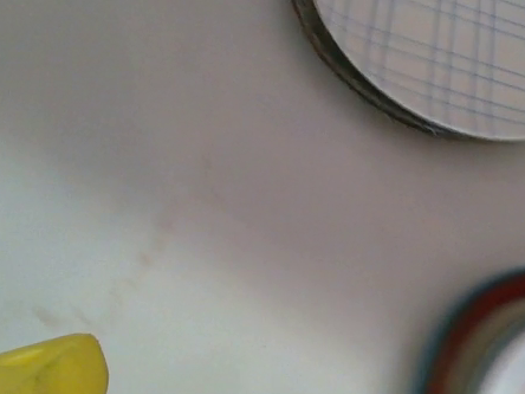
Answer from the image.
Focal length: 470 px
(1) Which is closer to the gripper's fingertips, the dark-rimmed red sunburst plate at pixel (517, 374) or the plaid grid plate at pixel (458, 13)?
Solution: dark-rimmed red sunburst plate
